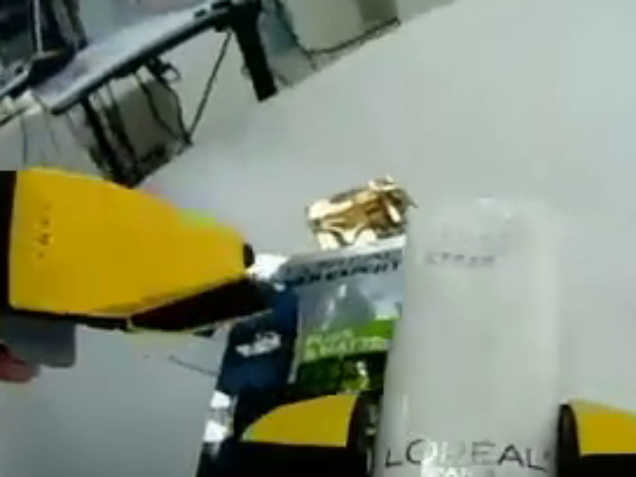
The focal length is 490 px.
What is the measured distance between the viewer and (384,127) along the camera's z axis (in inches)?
16.05

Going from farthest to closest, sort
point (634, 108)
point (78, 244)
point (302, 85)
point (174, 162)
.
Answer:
point (302, 85)
point (174, 162)
point (634, 108)
point (78, 244)

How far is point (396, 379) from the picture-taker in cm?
11.0

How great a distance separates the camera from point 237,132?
20.73 inches

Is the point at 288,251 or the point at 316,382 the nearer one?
the point at 316,382

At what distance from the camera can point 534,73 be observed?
40.0 centimetres

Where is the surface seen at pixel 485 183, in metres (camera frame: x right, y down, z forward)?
(0.102, -0.033, 0.290)

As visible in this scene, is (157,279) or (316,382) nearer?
(157,279)

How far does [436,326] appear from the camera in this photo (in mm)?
117

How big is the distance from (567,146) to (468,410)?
25.1 centimetres

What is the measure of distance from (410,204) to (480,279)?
7.14 inches

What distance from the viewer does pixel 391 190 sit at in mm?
322

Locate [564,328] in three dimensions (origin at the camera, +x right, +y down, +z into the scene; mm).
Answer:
(100, 40, 185)

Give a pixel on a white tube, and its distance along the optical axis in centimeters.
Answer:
(464, 410), 9.9 centimeters

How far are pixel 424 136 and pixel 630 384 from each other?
25.8 cm

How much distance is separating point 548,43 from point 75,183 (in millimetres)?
508

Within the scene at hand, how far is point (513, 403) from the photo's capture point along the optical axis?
0.322 ft

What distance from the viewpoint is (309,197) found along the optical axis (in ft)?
1.163
